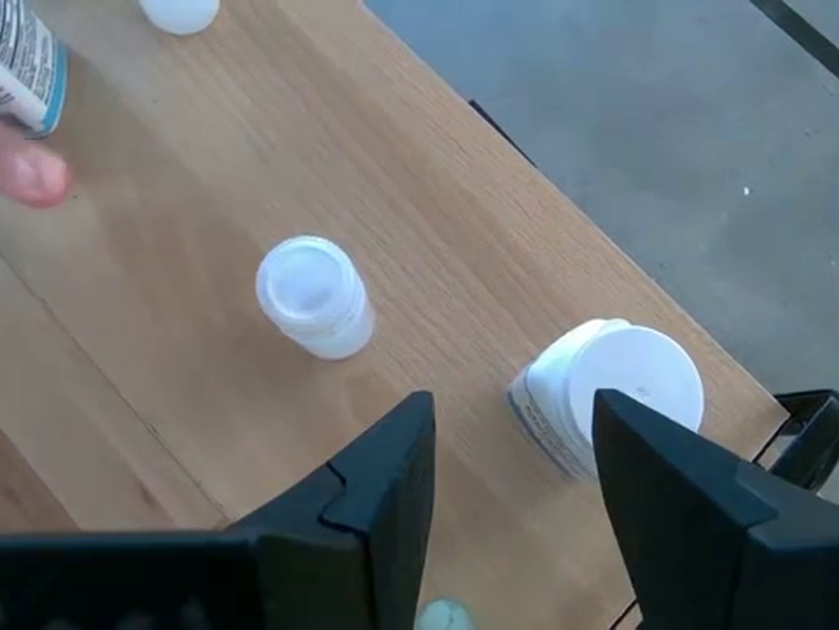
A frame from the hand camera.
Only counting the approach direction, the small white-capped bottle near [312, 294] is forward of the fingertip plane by 75 millimetres.
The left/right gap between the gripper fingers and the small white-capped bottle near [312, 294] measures 60 millimetres left.
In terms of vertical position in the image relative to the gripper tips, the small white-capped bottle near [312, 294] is further up.
